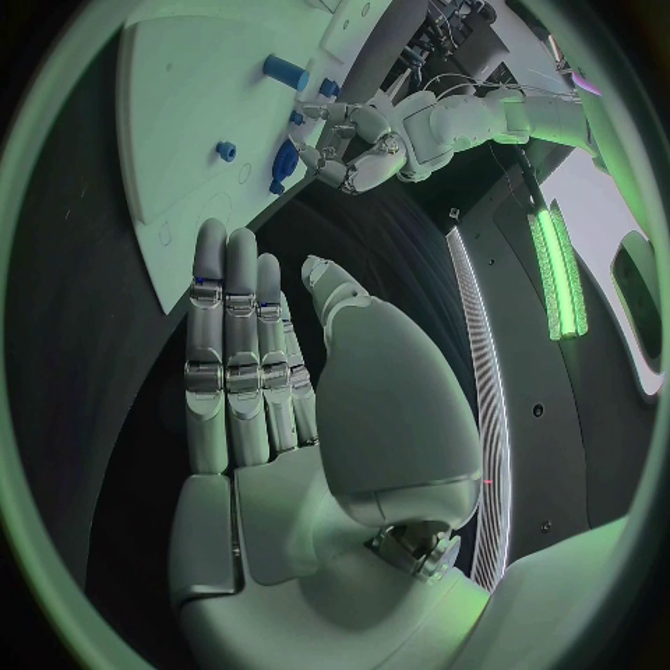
the surface at column 371, row 197 depth (from camera) (centimetres)	135
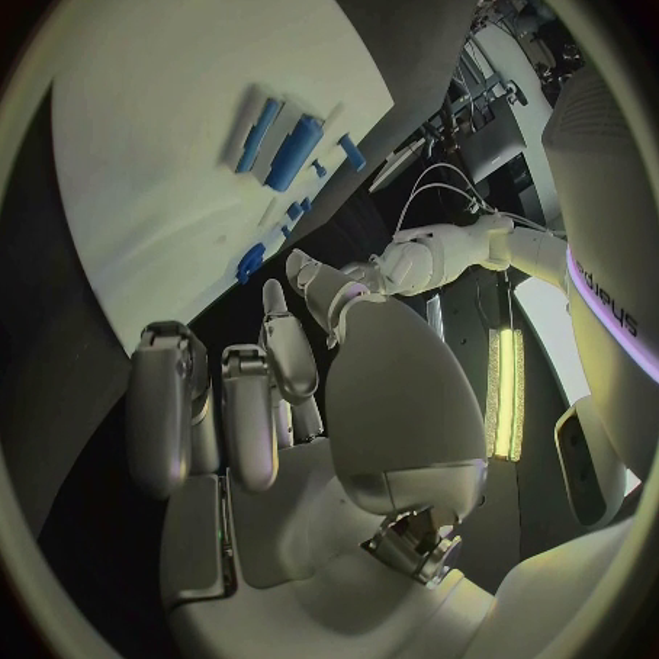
the surface at column 327, row 170 depth (from camera) (centimetres)	29
